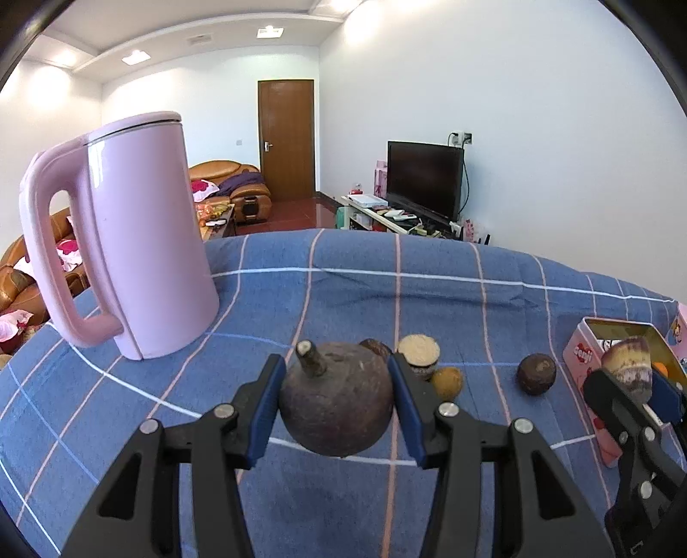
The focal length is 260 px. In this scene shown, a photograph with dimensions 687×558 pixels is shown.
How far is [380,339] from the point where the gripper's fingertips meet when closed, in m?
0.108

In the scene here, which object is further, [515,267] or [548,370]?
[515,267]

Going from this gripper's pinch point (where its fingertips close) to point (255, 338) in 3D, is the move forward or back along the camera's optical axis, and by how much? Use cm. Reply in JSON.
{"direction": "forward", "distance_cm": 10.2}

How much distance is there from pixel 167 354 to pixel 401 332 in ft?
0.734

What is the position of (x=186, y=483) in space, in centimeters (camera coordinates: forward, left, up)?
(11.4, 9.5, -12.1)

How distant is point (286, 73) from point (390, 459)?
15.113 ft

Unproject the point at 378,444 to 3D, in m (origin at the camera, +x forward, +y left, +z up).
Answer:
(0.148, -0.027, -0.097)

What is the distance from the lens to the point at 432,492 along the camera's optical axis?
0.115 metres

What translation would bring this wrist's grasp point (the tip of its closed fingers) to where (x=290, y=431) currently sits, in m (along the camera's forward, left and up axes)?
(-0.038, 0.018, -0.020)

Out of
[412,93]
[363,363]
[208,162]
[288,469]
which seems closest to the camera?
[363,363]

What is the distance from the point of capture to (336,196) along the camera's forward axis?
3.434 m

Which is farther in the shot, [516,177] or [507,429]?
[516,177]

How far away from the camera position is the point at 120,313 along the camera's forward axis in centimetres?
17.2

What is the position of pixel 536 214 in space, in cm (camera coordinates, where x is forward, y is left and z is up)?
(96.2, -97.6, 38.3)

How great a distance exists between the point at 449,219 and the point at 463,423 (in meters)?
1.537

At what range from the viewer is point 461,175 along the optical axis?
124.5 cm

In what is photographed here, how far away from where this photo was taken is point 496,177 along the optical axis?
1140 mm

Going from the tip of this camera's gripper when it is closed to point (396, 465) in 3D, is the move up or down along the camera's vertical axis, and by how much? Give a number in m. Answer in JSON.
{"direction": "down", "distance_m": 0.072}

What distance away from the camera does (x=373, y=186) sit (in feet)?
7.362

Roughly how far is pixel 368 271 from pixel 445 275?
7.8 centimetres

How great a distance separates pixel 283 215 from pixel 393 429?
3420 mm

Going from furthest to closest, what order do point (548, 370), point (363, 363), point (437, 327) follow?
point (437, 327) > point (548, 370) > point (363, 363)

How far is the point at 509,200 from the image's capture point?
110.1 cm

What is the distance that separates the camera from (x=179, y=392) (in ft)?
0.566

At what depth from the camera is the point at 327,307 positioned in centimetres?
25.8

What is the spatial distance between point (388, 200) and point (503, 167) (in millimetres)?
1001

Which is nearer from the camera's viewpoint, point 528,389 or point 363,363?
point 363,363
